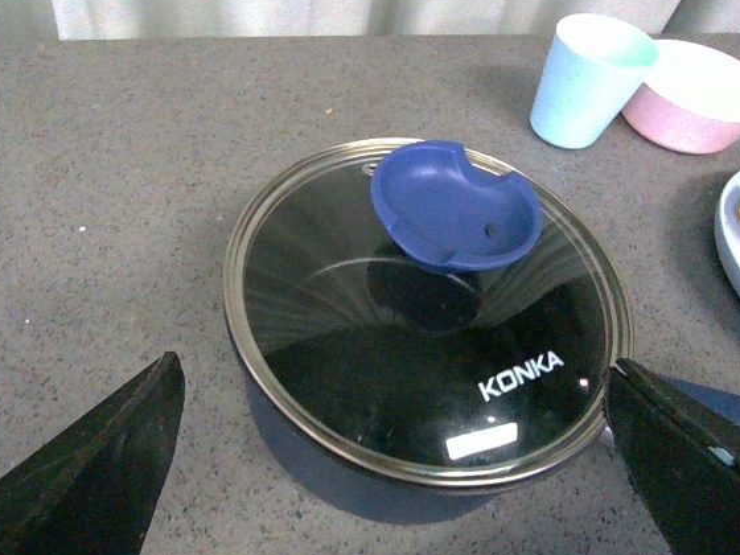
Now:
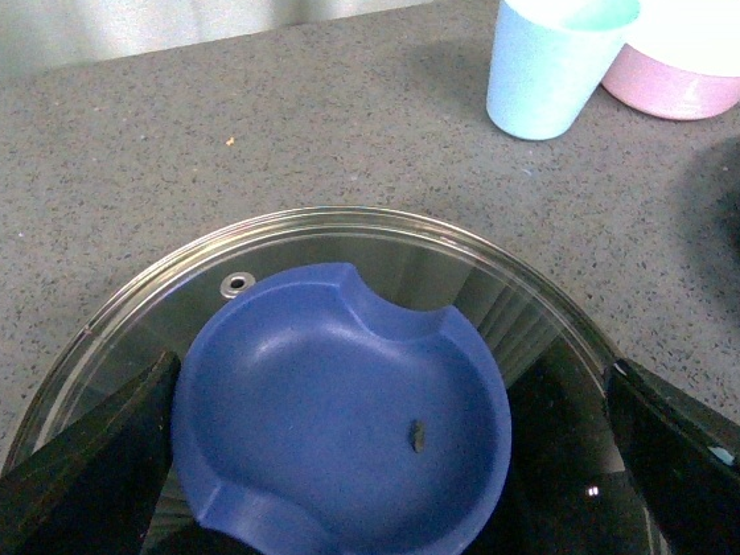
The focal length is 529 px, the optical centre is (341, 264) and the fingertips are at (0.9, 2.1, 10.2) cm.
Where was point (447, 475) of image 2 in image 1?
[506, 243]
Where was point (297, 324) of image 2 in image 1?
[431, 166]
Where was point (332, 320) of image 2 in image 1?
[449, 168]
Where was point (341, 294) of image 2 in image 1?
[454, 157]
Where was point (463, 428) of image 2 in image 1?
[516, 226]
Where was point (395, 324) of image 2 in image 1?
[482, 177]
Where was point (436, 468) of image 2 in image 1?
[501, 240]
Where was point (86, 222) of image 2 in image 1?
[218, 149]
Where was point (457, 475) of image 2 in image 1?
[509, 244]
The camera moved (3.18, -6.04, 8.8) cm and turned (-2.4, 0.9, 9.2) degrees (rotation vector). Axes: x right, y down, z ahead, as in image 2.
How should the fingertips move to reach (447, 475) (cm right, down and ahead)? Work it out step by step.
In image 1: (506, 243)
Lens distortion: small
Without the rotation = (506, 243) rotated by (2.4, -0.9, -9.2) degrees = (490, 196)
Parallax in y = 196 - 475 = -279 px
Pixels from centre = 196 - 264 = -68 px
Depth = (focal length * move down - pixels from centre * move ahead) / parallax = (529 * (-6.04) - (-68) * 8.8) / (-279) = (-3195.16 - (-598.4)) / (-279) = -2596.76 / (-279) = 9.3 cm
Right of the camera = (x - centre x) * depth / focal length = (447 - 341) * 9.3 / 529 = 1.9 cm
Down from the camera = (y - centre y) * depth / focal length = (475 - 264) * 9.3 / 529 = 3.7 cm
From the fingertips = (right, down, depth) - fingertips = (1.9, 3.7, 9.3) - (0.9, 2.1, 10.2) = (1.0, 1.6, -0.9) cm
Between the fingers? yes
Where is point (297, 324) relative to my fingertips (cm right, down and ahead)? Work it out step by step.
In image 1: (431, 166)
Lens distortion: small
Without the rotation = (431, 166) rotated by (2.4, -0.9, -9.2) degrees = (405, 131)
Parallax in y = 131 - 324 = -193 px
Pixels from centre = 131 - 264 = -133 px
Depth = (focal length * move down - pixels from centre * move ahead) / parallax = (529 * (-6.04) - (-133) * 8.8) / (-193) = (-3195.16 - (-1170.4)) / (-193) = -2024.76 / (-193) = 10.5 cm
Right of the camera = (x - centre x) * depth / focal length = (297 - 341) * 10.5 / 529 = -0.9 cm
Down from the camera = (y - centre y) * depth / focal length = (324 - 264) * 10.5 / 529 = 1.2 cm
From the fingertips = (right, down, depth) - fingertips = (-0.9, 1.2, 10.5) - (0.9, 2.1, 10.2) = (-1.8, -0.9, 0.3) cm
Between the fingers? maybe
